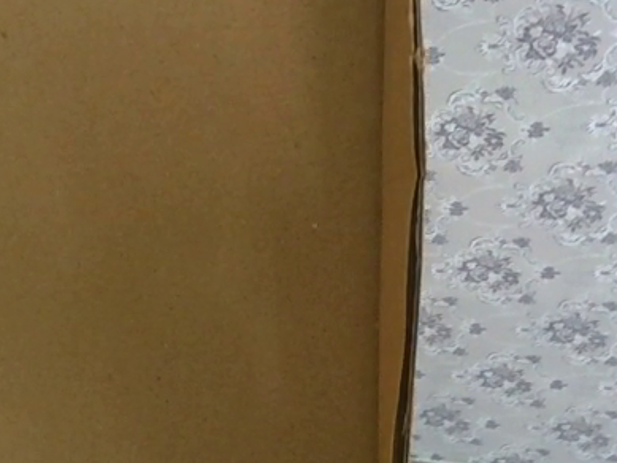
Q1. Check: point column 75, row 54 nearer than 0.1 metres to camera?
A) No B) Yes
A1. A

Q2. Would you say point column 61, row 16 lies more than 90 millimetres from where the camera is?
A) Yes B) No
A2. A

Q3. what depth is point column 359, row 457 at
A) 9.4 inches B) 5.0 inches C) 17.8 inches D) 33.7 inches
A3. B

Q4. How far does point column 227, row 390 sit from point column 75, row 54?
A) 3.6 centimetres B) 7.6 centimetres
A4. B

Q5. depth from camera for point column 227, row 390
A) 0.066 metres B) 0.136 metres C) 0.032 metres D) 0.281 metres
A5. B

